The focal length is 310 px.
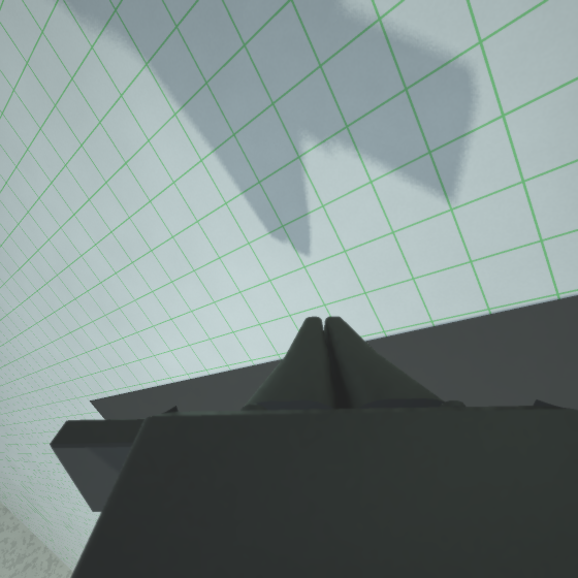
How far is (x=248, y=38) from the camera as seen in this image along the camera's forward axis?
89 millimetres

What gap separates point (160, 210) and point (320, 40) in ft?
0.282

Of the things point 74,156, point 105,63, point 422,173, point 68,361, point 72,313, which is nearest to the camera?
point 422,173

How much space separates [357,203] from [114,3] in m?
0.101

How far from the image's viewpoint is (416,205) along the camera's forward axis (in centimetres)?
9.2

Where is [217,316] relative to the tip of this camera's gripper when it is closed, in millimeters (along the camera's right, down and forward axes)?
(-45, -1, 44)

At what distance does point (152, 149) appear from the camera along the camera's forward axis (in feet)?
0.391

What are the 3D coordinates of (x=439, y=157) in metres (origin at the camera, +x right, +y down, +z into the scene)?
(0.041, -0.036, 0.084)

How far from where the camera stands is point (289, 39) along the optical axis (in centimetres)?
8.5

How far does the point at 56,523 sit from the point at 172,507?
0.823 metres

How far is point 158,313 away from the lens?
0.542ft

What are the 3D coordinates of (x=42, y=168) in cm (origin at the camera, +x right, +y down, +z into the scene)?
(-11.8, -5.8, 14.9)

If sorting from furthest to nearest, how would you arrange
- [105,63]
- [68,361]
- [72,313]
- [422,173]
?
[68,361] → [72,313] → [105,63] → [422,173]

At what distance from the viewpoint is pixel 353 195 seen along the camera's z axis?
0.098m

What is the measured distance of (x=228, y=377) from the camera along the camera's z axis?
166mm

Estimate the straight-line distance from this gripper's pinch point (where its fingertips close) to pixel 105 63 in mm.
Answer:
121

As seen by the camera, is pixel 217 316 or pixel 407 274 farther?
pixel 217 316

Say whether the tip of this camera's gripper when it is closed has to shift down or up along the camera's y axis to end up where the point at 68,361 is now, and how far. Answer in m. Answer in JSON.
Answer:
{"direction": "down", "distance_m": 0.042}

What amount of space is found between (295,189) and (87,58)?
0.091 metres

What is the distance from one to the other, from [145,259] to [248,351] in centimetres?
6.7

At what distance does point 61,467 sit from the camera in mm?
388

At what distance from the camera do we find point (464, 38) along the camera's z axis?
72 millimetres

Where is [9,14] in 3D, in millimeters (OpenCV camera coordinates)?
(-105, -103, 117)

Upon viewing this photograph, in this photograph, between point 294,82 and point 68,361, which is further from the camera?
point 68,361

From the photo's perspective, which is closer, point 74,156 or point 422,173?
point 422,173

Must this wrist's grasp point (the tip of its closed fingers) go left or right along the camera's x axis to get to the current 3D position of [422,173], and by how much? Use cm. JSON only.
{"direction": "right", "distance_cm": 2.6}

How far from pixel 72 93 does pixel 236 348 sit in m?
0.125
